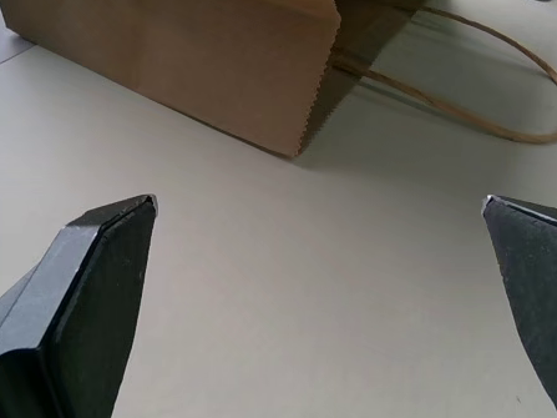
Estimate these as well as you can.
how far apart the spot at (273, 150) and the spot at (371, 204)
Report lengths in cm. 4.7 cm
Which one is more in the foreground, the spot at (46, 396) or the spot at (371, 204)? Closer: the spot at (46, 396)
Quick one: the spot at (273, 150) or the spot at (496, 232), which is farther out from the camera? The spot at (273, 150).
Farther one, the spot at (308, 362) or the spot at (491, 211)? Probably the spot at (308, 362).
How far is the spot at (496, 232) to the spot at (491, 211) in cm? approx 0.5 cm
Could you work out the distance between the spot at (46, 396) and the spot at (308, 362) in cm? Somewhere around 10.0 cm.
